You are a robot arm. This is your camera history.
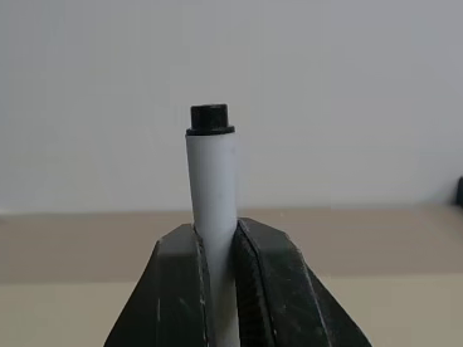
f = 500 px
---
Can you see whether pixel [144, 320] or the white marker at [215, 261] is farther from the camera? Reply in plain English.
Comparing pixel [144, 320] with the white marker at [215, 261], the object at greater depth is the white marker at [215, 261].
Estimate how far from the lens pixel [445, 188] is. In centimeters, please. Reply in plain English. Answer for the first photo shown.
In camera coordinates, pixel [445, 188] has a depth of 75.8 centimeters.
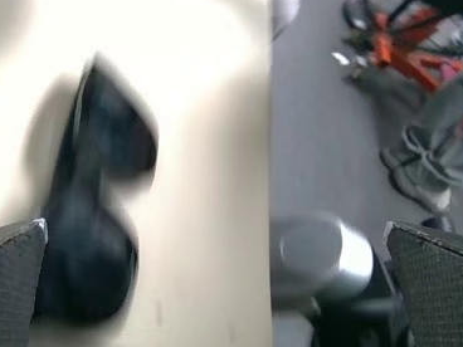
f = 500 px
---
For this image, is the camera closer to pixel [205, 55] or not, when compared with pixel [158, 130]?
nope
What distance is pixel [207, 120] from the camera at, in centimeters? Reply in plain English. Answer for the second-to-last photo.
From the lens, pixel [207, 120] is about 9.0 centimeters away.
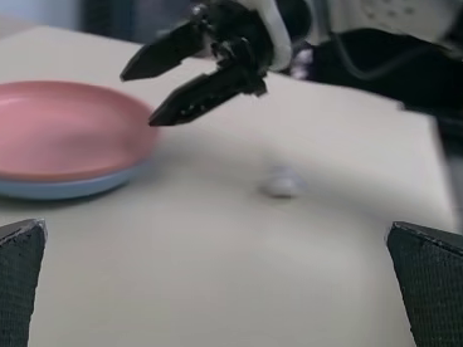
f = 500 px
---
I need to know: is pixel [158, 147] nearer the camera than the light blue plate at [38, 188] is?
nope
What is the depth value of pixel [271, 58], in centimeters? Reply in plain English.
Along the camera's viewing axis, pixel [271, 58] is 39.3 centimeters out.
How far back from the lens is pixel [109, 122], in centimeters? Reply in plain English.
Pixel [109, 122] is at a depth of 49.5 centimeters.
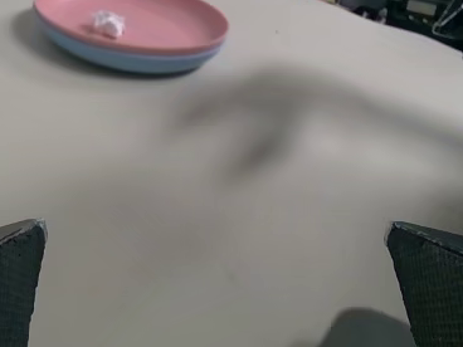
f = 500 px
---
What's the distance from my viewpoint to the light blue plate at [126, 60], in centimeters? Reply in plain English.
From the viewpoint of this photo, the light blue plate at [126, 60] is 43.5 centimeters away.
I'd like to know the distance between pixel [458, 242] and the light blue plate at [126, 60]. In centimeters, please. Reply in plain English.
Measured point to point, pixel [458, 242] and the light blue plate at [126, 60] are 38.7 centimeters apart.
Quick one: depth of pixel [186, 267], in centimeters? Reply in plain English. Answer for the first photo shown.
Along the camera's viewing axis, pixel [186, 267] is 7.8 centimeters out.
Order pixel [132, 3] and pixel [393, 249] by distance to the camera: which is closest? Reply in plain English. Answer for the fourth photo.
Out of pixel [132, 3] and pixel [393, 249], closest to the camera is pixel [393, 249].
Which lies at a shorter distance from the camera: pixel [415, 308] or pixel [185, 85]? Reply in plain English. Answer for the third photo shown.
Depth-wise, of pixel [415, 308] and pixel [185, 85], the nearer is pixel [415, 308].
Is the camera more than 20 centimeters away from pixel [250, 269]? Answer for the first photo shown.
nope
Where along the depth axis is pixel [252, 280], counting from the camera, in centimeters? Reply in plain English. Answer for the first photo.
The camera is separated from pixel [252, 280] by 7.6 centimeters.
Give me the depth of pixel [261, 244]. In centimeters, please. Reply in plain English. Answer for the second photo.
The camera sees pixel [261, 244] at a depth of 29.3 centimeters.
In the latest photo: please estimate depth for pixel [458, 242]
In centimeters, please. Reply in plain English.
The distance between the lens and pixel [458, 242] is 8.8 centimeters.
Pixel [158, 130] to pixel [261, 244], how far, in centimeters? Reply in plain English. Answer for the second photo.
The estimated distance from pixel [261, 244] to pixel [158, 130] is 9.1 centimeters.
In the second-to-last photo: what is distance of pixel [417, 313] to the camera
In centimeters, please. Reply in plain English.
Along the camera's viewing axis, pixel [417, 313] is 9.6 centimeters out.
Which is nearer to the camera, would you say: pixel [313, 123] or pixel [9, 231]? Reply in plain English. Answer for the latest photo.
From the camera's viewpoint, the closer of pixel [313, 123] and pixel [9, 231] is pixel [9, 231].
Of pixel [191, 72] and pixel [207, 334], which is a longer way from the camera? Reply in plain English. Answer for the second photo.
Of pixel [191, 72] and pixel [207, 334], the camera is farther from pixel [191, 72].
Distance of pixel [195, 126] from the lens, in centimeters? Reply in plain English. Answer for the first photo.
The distance between the lens and pixel [195, 126] is 9.2 centimeters.
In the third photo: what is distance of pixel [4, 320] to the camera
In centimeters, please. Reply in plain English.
Measured from the camera, pixel [4, 320] is 7.5 centimeters away.
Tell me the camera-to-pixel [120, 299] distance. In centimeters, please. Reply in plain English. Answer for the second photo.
Pixel [120, 299] has a depth from the camera of 22.3 centimeters.
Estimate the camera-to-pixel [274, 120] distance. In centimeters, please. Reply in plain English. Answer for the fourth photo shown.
Pixel [274, 120] is at a depth of 45.5 centimeters.
